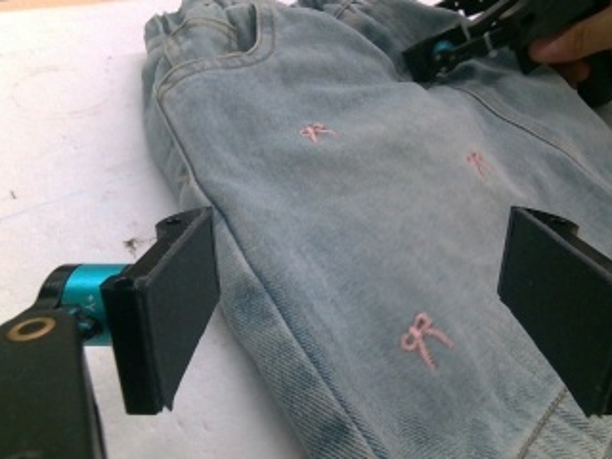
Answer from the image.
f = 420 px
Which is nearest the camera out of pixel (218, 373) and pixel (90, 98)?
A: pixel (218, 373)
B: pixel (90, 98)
A
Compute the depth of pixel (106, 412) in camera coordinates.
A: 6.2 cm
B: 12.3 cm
B
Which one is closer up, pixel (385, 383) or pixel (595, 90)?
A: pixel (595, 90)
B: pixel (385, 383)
B
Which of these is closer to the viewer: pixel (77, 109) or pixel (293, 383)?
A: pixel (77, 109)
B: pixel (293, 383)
B
